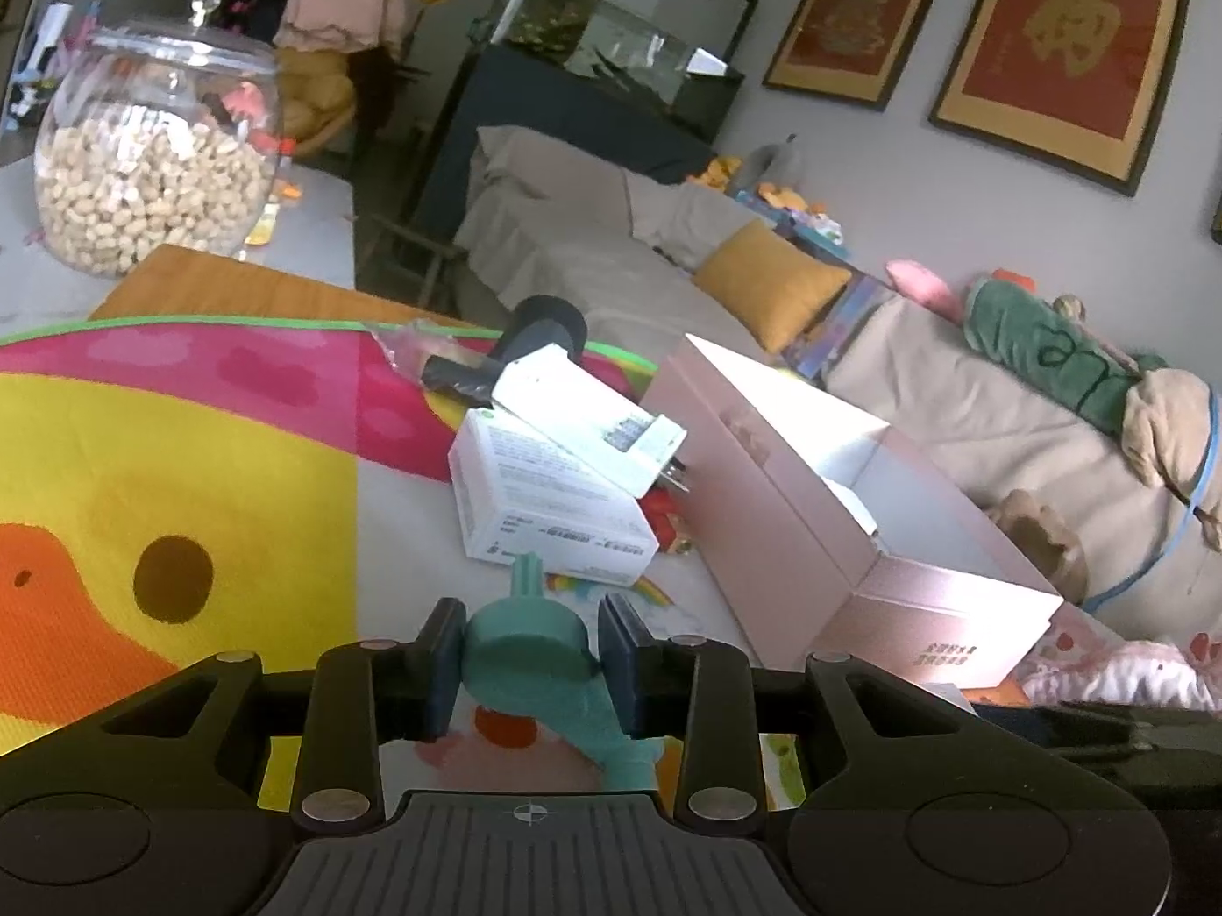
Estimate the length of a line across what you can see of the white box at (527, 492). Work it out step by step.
Physical span ≈ 7.5 cm
Edges: (451, 478), (643, 514)
Span in the image = sqrt((643 - 451)^2 + (514 - 478)^2) = 195 px
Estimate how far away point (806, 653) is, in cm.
22.2
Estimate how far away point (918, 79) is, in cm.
146.2
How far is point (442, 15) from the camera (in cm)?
401.6
